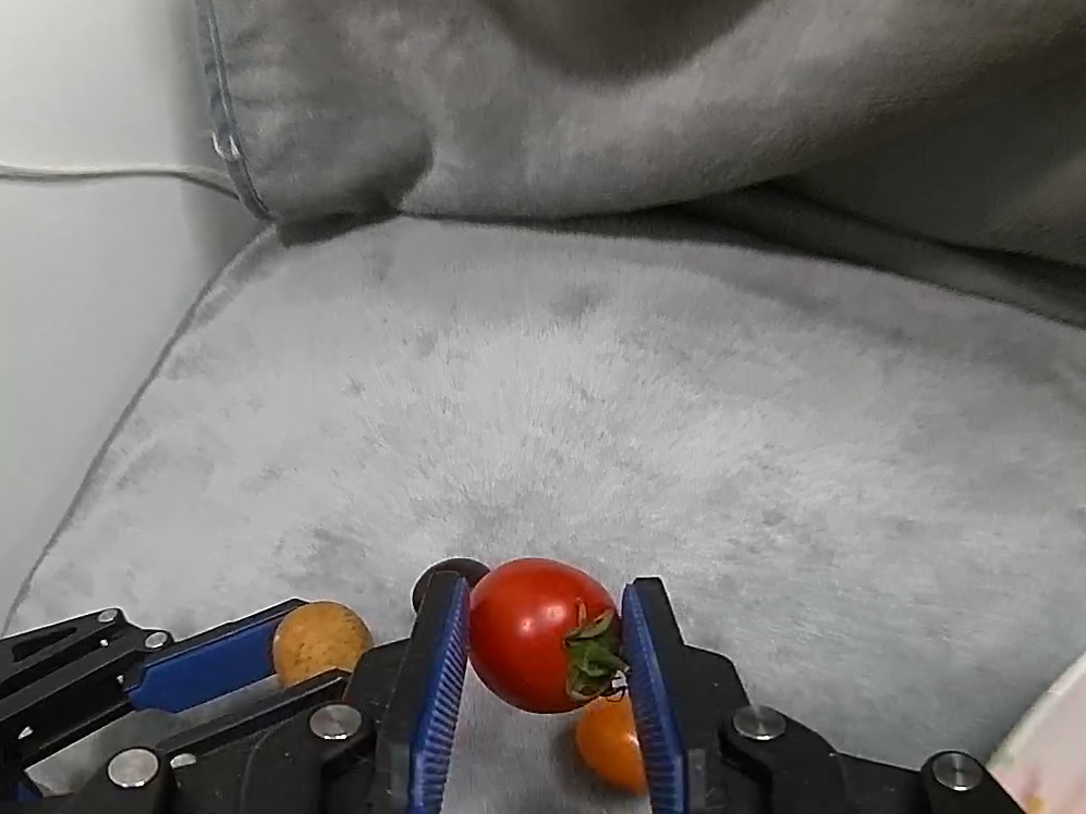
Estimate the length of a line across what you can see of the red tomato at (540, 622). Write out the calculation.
Physical size ≈ 3.1 cm
Opposite edges: (530, 558), (556, 712)
Apparent size = sqrt((556 - 530)^2 + (712 - 558)^2) = 156 px
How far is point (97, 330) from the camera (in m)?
0.31
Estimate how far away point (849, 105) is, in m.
0.15
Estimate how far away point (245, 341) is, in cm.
30.9
